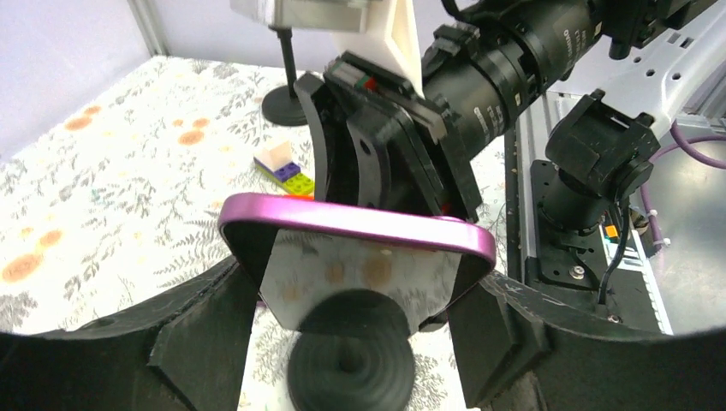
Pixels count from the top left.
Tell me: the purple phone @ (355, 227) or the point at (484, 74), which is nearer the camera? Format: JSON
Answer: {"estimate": "purple phone @ (355, 227)"}
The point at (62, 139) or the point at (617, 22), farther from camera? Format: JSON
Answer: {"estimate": "point at (62, 139)"}
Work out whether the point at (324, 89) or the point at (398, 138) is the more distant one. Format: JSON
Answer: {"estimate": "point at (324, 89)"}
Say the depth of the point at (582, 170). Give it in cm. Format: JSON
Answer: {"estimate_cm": 34.4}
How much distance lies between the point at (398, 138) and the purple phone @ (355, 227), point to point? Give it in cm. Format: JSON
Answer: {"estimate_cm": 5.6}
